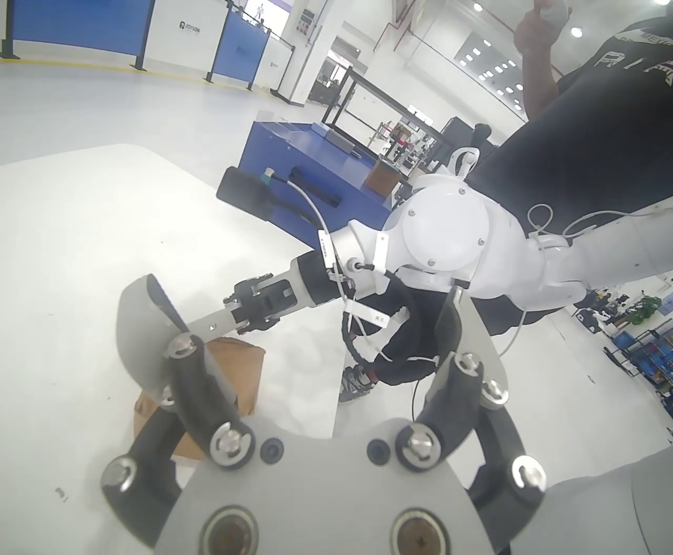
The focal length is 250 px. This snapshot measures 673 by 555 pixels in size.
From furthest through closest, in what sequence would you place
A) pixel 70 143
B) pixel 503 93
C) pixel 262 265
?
1. pixel 503 93
2. pixel 70 143
3. pixel 262 265

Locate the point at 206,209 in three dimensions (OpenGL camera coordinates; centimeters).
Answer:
(-24.2, 13.5, -49.8)

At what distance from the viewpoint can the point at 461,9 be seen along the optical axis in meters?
4.78

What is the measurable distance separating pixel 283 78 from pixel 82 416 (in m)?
6.50

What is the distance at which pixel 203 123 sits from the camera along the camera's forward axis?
260.3cm

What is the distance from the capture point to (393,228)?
215mm

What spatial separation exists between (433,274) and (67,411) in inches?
13.82

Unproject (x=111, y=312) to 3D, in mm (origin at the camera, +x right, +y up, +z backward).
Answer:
(-246, -40, -275)

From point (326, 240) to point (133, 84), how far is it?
11.721ft

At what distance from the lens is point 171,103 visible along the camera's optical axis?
8.311 feet

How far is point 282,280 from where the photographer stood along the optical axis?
0.23 metres

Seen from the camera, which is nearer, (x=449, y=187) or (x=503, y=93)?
(x=449, y=187)

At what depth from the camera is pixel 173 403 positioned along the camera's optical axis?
0.236ft

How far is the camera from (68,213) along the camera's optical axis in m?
0.33

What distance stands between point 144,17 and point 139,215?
377.7cm

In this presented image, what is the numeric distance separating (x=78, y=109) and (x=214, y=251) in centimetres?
238.6

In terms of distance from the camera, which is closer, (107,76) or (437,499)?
(437,499)

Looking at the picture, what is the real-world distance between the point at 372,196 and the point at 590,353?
5587 millimetres

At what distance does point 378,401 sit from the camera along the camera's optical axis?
127.9 centimetres

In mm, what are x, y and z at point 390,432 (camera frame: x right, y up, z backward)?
(16, -38, -61)

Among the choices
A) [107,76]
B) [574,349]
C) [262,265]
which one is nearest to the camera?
[262,265]

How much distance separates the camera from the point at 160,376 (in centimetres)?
7.5

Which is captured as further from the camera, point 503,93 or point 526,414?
point 503,93
